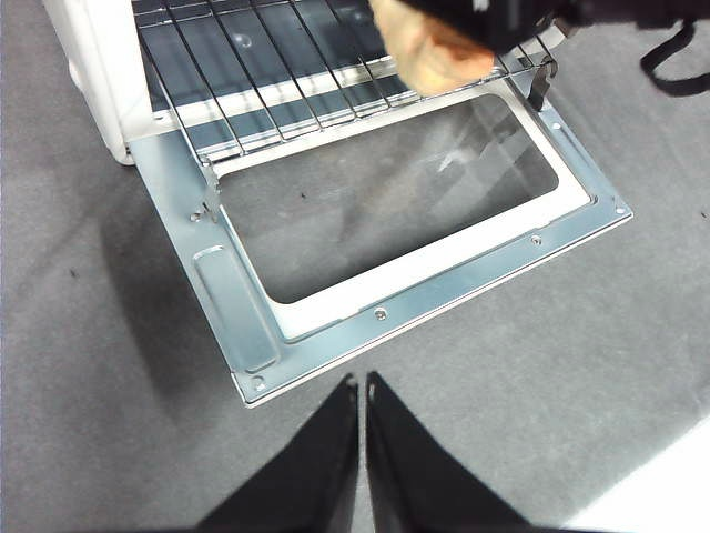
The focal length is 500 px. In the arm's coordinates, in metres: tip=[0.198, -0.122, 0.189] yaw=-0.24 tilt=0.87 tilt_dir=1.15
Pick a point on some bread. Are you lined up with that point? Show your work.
Bread: at (433, 50)
Going straight down, the gripper lands at: (300, 459)
Error right in the image ≈ 0.045 m
Error up in the image ≈ 0.181 m
Image right, in the arm's axes = (cos(yaw), sin(yaw)) = (cos(-0.24), sin(-0.24)) = (0.971, -0.238)
Image up, in the arm's axes = (-sin(yaw), cos(yaw)) = (0.238, 0.971)
Move = error right · image right + error up · image up = 0.045 · (0.971, -0.238) + 0.181 · (0.238, 0.971) = (0.087, 0.165) m
Target = tip + move = (0.198, -0.122) + (0.087, 0.165) = (0.285, 0.043) m
Distance to move = √(0.087² + 0.165²) = 0.187 m
Lined up (within 0.02 m)? 0.187 ≥ 0.02, so no
